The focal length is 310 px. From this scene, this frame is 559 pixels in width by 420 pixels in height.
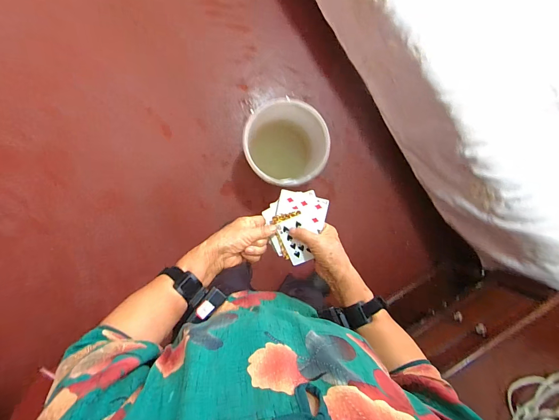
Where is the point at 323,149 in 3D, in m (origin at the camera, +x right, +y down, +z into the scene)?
(0.155, -0.211, 1.089)

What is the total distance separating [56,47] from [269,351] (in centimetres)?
149.1

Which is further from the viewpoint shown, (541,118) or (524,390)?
(541,118)

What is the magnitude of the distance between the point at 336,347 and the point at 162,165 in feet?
3.890

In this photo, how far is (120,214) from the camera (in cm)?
130.0

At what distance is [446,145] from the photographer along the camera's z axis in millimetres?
1004

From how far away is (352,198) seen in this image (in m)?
1.558

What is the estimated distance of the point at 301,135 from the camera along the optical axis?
1126 mm

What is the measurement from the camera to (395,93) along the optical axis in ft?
3.546

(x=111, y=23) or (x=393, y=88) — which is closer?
(x=393, y=88)

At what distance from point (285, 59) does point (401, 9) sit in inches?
35.39

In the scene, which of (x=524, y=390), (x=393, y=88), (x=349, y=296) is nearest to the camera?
(x=349, y=296)

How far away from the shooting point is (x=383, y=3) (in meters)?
0.902

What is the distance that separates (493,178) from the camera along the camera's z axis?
0.946 meters

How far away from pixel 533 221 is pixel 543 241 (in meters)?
0.215

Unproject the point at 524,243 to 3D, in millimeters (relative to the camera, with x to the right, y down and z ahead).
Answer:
(769, 106, 975)

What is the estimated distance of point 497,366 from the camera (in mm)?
854

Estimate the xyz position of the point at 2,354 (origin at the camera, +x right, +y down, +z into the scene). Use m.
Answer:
(-1.151, 0.597, 1.289)

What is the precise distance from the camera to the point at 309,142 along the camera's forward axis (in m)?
1.116

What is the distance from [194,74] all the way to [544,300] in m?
1.450

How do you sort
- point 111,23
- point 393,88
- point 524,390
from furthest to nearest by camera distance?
1. point 111,23
2. point 393,88
3. point 524,390

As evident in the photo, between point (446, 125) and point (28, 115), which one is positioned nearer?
point (446, 125)

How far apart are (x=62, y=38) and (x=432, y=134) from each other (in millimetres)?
1446
